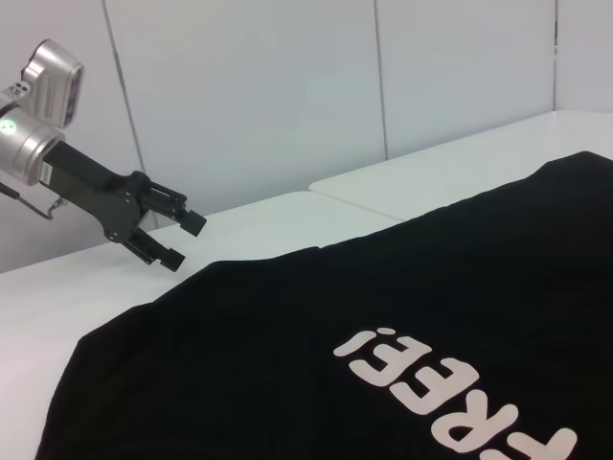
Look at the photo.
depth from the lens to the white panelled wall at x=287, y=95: 86.1 centimeters
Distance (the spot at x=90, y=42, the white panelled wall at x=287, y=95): 27.5 centimeters
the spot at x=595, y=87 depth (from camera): 103.0 centimeters
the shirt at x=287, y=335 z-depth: 45.1 centimeters
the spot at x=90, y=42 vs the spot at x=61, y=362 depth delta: 25.5 centimeters
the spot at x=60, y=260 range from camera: 71.7 centimeters
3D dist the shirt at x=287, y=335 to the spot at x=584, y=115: 82.4 centimeters
